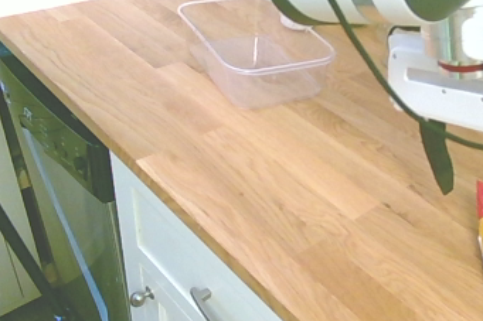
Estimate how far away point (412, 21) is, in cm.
39.2
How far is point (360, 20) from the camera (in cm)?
42.3
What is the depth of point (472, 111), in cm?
50.7
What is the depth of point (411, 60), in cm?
54.1
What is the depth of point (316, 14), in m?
0.444
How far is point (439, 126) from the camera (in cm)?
56.7
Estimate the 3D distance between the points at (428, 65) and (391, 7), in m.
0.158
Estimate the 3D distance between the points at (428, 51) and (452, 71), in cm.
2.8
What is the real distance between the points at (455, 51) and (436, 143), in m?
0.134
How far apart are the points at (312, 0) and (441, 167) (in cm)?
25.1
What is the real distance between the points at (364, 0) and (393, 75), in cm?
19.0
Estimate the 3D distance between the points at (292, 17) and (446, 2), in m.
0.142
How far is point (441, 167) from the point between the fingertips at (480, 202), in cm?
5.5
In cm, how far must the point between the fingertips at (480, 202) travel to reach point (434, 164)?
6.2
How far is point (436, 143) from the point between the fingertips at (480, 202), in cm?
7.8
